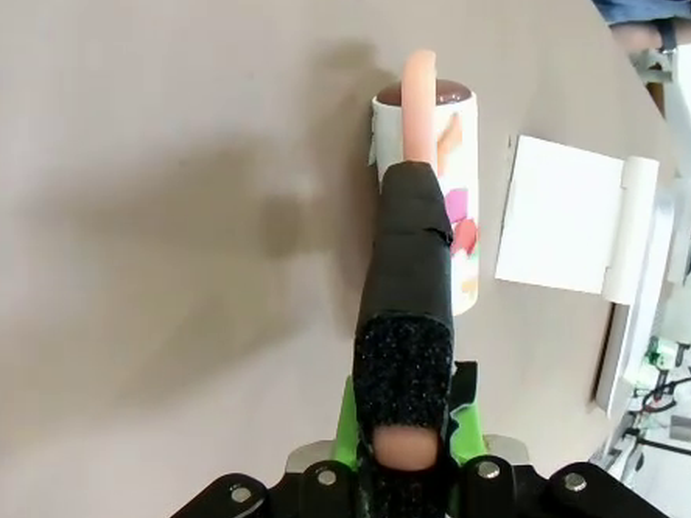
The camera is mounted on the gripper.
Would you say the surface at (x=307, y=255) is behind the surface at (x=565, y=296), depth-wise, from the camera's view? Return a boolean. false
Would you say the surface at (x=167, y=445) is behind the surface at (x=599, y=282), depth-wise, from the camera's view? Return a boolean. false
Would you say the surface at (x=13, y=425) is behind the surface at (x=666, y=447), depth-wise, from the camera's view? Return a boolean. false
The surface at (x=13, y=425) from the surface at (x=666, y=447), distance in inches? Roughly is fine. 119
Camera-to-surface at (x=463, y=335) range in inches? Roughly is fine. 14
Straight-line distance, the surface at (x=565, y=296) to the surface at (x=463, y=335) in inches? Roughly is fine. 9
